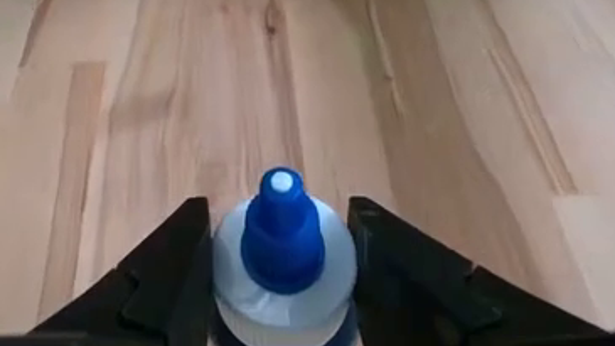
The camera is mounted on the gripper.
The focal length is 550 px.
Q1. State the up/down offset of the blue-tipped bottle from the gripper's pointing line in the end effector's frame. Give it in mm. Number only. Use signs: + is up.
A1. -7

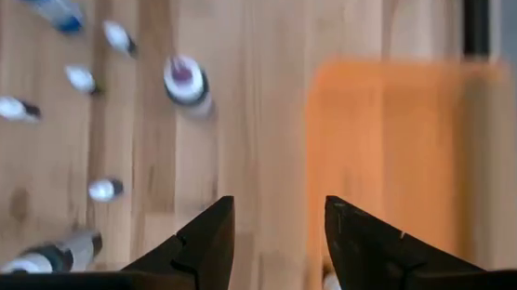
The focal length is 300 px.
Q2. State the up/down offset of the whitish round cap located at (x=80, y=77) from the gripper's pointing line in the end effector's frame. Give it in mm. Number only. Count up as positive.
A2. 27

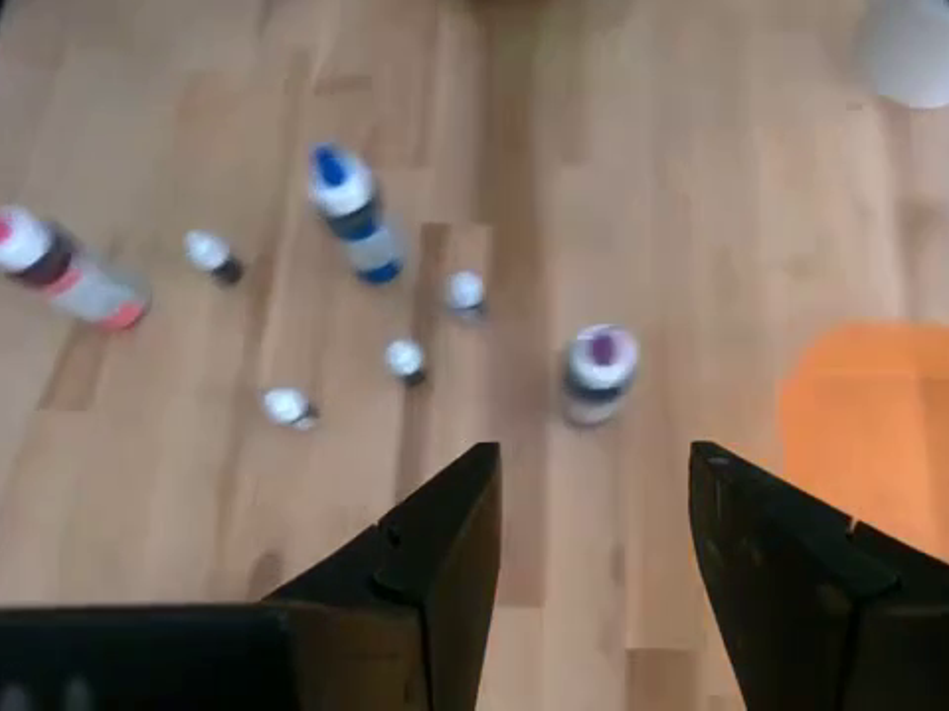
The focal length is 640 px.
Q3. State the up/down offset of the blue-capped bottle located at (x=343, y=190) from the gripper's pointing line in the end effector's frame. Give it in mm. Number only. Count up as positive.
A3. 22

